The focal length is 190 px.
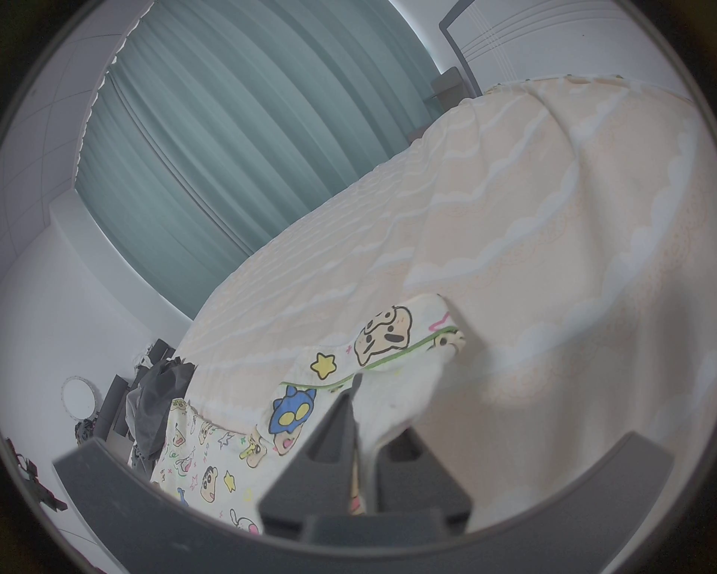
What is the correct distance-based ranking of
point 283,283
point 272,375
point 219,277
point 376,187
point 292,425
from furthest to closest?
1. point 219,277
2. point 376,187
3. point 283,283
4. point 272,375
5. point 292,425

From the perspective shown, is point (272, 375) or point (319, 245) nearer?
point (272, 375)

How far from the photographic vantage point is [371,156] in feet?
3.339

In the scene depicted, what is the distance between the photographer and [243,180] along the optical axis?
1.077 metres

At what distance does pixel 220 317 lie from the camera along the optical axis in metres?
0.574

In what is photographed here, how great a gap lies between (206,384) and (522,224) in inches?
20.48

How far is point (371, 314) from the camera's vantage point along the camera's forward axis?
0.567 feet

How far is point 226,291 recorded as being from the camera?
835 mm

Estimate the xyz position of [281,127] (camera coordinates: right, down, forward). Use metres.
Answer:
(-0.448, -0.925, 0.881)

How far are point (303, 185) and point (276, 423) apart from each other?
4.219ft

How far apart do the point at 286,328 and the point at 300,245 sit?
0.342 m

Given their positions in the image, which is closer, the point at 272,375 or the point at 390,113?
the point at 272,375

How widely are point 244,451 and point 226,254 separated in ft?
5.706

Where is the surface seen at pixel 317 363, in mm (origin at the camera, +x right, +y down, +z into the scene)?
(-31, 58, 141)

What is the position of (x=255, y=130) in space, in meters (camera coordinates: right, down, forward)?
(-0.614, -0.933, 0.873)

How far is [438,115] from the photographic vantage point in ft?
2.852

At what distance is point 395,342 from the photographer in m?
0.109

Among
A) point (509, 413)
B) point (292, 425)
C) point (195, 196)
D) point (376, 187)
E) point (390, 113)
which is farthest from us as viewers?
point (195, 196)

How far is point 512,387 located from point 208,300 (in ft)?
4.958

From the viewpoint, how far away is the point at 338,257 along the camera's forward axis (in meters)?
0.315

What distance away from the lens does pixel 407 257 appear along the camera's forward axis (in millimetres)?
191

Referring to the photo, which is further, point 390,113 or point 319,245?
point 390,113

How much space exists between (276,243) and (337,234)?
564 mm
